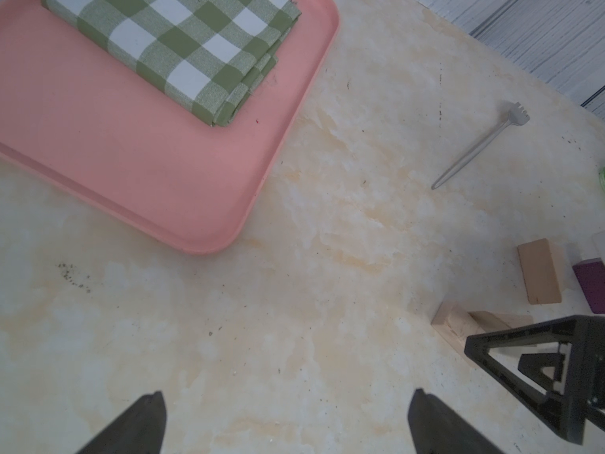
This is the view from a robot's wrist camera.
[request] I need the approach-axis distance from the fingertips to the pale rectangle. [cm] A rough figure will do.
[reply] 18cm.
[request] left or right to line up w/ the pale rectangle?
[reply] Right.
